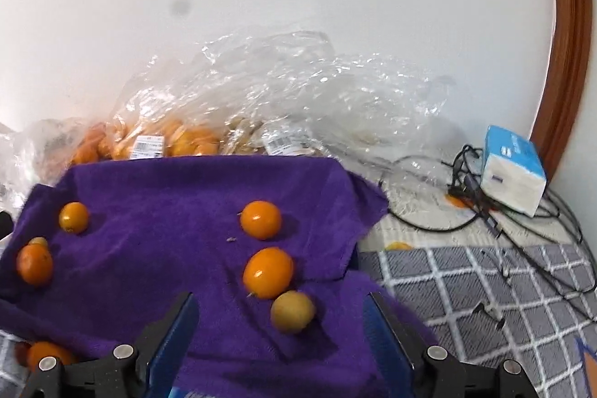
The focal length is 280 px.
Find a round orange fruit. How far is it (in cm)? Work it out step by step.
Position in the image: (268, 271)
Edges: (254, 295), (283, 251)
Size in pixels = sqrt((283 - 254)**2 + (295 - 251)**2) = 53 px
Real size ~ 3.5 cm
Depth = focal length * real size / size in pixels = 280 * 3.5 / 53 = 18.5 cm
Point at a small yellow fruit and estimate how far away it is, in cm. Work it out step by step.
Position in the image: (293, 310)
Edges: (275, 328), (307, 296)
Size in pixels = sqrt((307 - 275)**2 + (328 - 296)**2) = 45 px
Real size ~ 2.8 cm
Depth = focal length * real size / size in pixels = 280 * 2.8 / 45 = 17.4 cm
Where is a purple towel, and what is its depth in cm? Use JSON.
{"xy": [164, 218], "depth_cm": 25.4}
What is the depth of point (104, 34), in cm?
30.2
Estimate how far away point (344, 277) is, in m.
0.185
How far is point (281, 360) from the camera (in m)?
0.158
